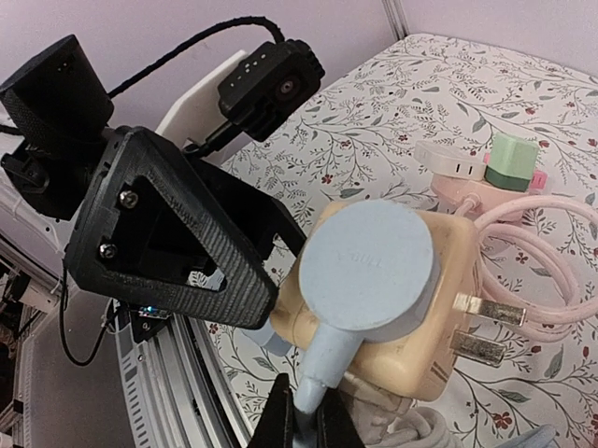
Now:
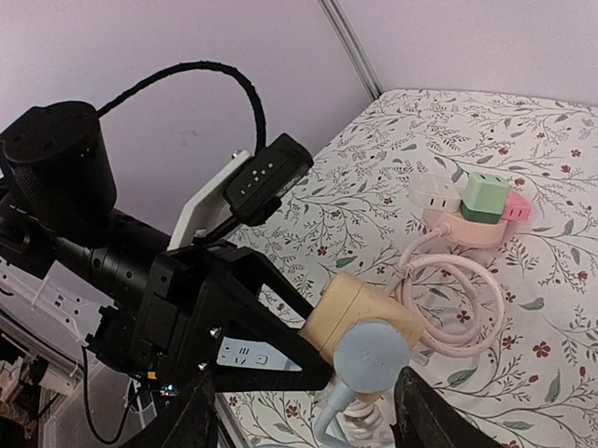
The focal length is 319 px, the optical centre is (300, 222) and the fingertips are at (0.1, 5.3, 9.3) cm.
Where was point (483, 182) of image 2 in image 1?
[516, 142]
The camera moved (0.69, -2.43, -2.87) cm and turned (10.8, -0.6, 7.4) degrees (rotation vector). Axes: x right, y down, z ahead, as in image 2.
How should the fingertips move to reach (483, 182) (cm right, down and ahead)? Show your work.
Match in image 1: (516, 142)
Lens distortion: too large to triangulate
Estimated depth ≈ 27.4 cm
Right of the camera ≈ 17.9 cm
Down from the camera ≈ -3.9 cm
From the fingertips = (right, down, depth) - fingertips = (17.9, -3.9, 27.4) - (0.1, 5.3, 9.3) = (17.8, -9.2, 18.1) cm
Between the fingers? no
